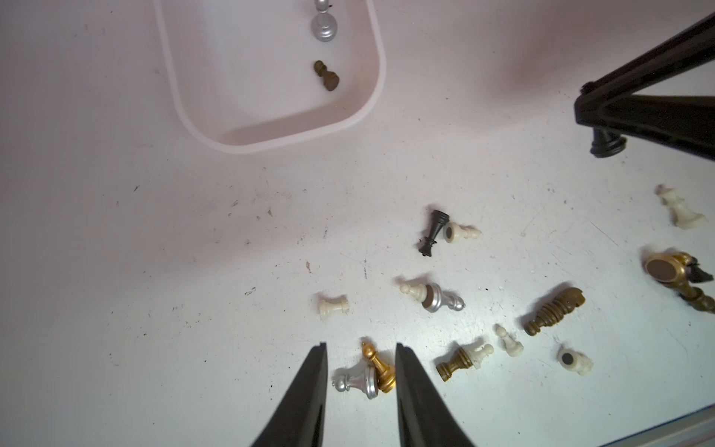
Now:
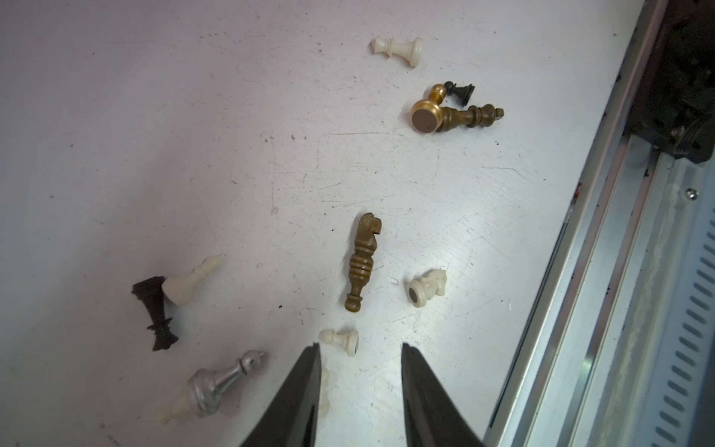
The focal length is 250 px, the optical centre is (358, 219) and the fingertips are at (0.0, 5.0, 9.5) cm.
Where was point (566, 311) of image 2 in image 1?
out of view
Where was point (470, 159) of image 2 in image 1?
[662, 316]
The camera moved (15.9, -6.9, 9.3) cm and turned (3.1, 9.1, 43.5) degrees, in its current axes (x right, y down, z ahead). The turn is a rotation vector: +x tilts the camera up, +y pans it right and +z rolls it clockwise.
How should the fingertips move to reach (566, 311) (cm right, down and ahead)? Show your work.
Same point in image 1: out of view, so can't triangulate
Estimated depth ≈ 19.0 cm
Right of the camera ≈ 15.9 cm
Down from the camera ≈ 6.6 cm
From the fingertips = (right, down, depth) - fingertips = (15.9, 6.6, 19.0) - (0.0, 5.0, 9.5) = (15.9, 1.6, 9.5) cm
Would the fingertips close on that exact spot? no
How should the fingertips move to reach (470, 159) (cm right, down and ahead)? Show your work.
Same point in image 1: (662, 316)
Lens distortion: small
Without the rotation = (662, 316) rotated by (-3.1, -9.1, -43.5) degrees = (571, 126)
Disparity in x = 571 - 470 = 101 px
Pixels from centre = 571 - 358 = 213 px
Depth = (focal length × move right - pixels from centre × move ahead) / disparity = (250 × 15.9 - 213 × 9.3) / 101 = (3975 - 1980.9) / 101 = 1994.1 / 101 = 19.7 cm
Right of the camera ≈ 8.8 cm
Down from the camera ≈ -4.4 cm
From the fingertips = (right, down, depth) - fingertips = (8.8, -4.4, 19.7) - (0.0, 5.0, 9.5) = (8.8, -9.4, 10.2) cm
Would the fingertips close on that exact spot? no
